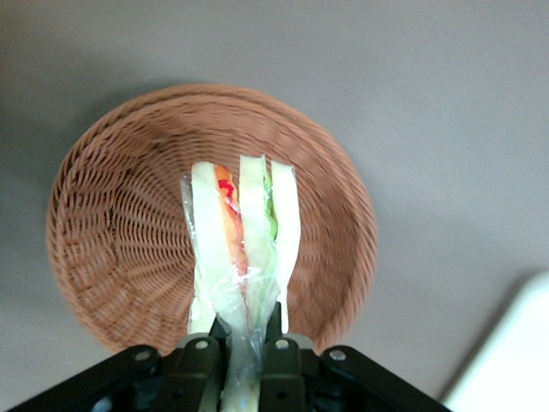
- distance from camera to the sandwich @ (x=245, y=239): 5.9 in.
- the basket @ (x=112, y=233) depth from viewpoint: 13.2 in.
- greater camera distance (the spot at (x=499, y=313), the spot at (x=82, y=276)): The spot at (x=499, y=313).
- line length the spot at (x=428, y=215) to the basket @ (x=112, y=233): 12.8 in.
